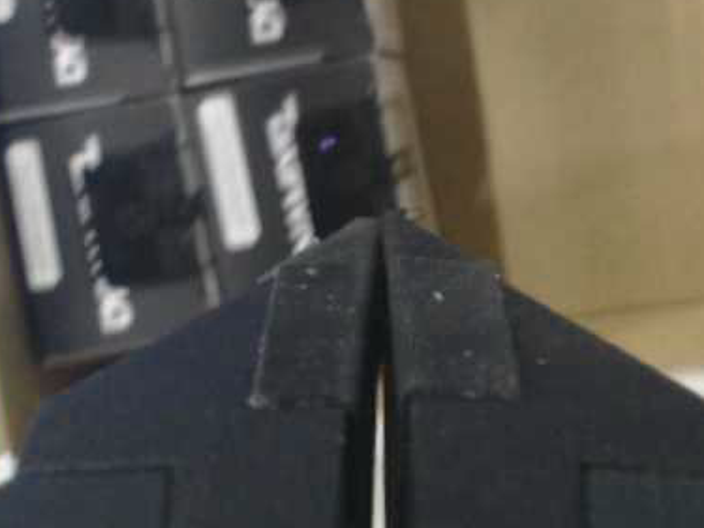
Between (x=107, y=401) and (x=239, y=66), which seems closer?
(x=107, y=401)

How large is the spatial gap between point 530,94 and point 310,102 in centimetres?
7.4

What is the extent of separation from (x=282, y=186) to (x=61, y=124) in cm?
5.7

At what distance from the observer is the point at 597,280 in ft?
1.10

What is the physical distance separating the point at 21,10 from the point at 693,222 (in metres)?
0.18

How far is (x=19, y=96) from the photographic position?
29.6 centimetres

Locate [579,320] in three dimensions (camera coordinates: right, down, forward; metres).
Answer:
(0.062, 0.015, 0.335)

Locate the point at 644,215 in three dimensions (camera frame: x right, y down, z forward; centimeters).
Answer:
(7.9, -1.3, 33.1)

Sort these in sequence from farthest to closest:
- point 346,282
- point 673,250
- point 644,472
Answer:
point 673,250
point 346,282
point 644,472

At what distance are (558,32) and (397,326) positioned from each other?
0.749ft

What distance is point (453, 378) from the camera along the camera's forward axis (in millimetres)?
100

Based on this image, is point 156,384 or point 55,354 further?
point 55,354

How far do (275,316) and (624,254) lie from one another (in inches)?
9.18

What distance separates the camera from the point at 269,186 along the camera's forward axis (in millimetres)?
290

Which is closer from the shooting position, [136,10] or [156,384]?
[156,384]

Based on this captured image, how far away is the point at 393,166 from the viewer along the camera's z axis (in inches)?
11.29

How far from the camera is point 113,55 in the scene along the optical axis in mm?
292

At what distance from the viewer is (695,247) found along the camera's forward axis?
32.9 centimetres

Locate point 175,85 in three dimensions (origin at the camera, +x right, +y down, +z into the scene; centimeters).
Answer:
(-4.2, -4.3, 29.1)

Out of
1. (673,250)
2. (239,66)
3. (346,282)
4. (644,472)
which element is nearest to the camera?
(644,472)

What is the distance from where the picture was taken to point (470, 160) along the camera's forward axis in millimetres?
335

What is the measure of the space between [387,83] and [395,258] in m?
0.16

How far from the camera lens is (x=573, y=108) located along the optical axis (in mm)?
330
